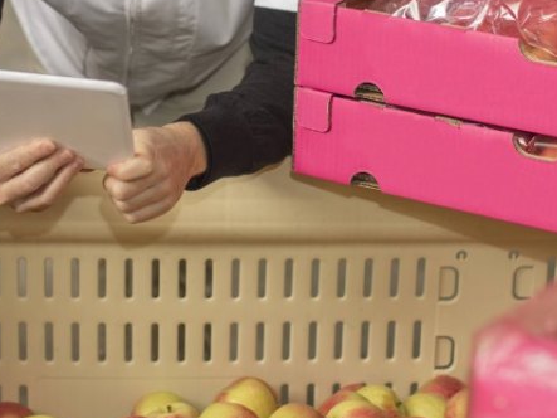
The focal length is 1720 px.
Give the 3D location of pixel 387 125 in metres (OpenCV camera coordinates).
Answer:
(0.14, -0.11, 2.26)

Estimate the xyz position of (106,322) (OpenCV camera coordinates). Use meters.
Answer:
(-0.24, 0.16, 2.45)

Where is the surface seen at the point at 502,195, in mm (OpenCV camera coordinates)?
(285, -17, 2204)

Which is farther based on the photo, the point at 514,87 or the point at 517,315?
the point at 514,87

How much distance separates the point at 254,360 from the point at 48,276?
32 centimetres

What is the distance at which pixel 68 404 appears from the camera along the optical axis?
2.54 metres

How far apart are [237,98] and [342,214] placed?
0.80ft

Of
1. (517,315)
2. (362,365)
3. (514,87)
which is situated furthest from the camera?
(362,365)

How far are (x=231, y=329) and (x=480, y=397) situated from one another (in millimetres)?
1363

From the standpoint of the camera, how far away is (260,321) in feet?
8.12

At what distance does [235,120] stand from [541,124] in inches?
19.0

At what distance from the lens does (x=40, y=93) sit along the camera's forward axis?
201 cm

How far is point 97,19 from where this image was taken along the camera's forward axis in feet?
9.14

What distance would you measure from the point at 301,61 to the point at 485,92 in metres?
0.29

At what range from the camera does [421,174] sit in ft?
7.42

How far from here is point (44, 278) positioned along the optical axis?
7.95 feet

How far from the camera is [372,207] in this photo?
7.84 feet

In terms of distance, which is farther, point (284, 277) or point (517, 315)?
point (284, 277)

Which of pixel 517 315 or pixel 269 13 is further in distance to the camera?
pixel 269 13

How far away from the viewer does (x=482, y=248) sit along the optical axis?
7.95 feet

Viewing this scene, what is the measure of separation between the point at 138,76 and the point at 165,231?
609mm

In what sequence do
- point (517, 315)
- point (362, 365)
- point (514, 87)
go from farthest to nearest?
point (362, 365) → point (514, 87) → point (517, 315)

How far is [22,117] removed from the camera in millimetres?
2081
